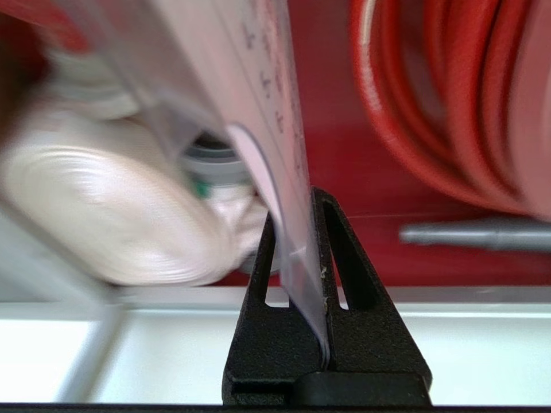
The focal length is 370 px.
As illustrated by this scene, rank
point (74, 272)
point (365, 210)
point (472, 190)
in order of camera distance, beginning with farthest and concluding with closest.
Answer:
1. point (365, 210)
2. point (74, 272)
3. point (472, 190)

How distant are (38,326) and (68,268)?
23.7 cm

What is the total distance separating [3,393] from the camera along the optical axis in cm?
55.4

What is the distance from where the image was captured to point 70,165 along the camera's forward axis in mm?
334

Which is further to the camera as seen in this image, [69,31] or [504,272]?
[504,272]

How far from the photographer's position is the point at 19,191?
0.354m

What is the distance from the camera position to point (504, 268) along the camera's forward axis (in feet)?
1.694

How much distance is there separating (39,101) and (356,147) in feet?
1.165

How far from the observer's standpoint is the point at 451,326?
475mm

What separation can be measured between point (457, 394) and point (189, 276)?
36.3cm

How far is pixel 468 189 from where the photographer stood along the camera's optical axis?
33.5 centimetres

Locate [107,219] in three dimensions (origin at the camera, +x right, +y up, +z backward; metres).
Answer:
(-0.181, -0.015, -0.403)

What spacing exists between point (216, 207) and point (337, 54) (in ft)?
0.666

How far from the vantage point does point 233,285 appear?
0.533 m

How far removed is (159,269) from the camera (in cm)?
49.3

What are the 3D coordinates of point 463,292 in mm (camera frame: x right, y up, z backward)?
(234, -107, -466)

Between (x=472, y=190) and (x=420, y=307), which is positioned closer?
(x=472, y=190)

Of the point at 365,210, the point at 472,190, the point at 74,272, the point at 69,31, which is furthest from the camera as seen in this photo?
the point at 365,210

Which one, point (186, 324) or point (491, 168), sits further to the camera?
point (186, 324)

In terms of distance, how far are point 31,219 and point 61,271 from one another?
75mm

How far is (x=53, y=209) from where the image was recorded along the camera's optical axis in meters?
0.382

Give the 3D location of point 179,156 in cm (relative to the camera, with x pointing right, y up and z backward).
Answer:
(-9.4, 4.9, -37.0)
